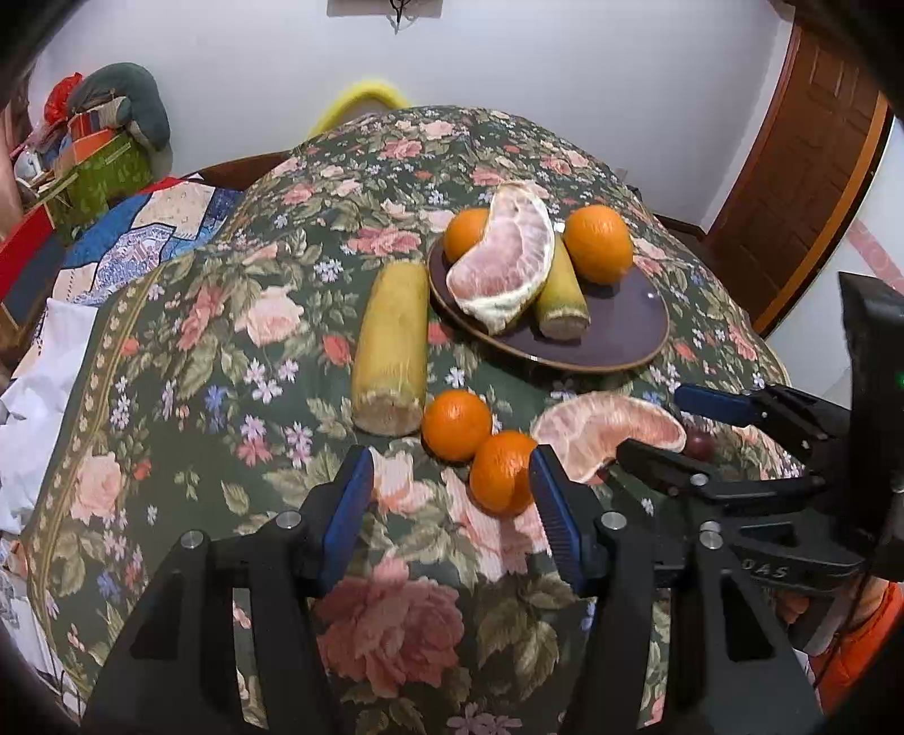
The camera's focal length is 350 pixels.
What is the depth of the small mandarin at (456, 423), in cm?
16.5
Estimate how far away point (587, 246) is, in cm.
23.9
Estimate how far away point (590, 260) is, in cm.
24.3
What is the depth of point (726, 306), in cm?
32.3
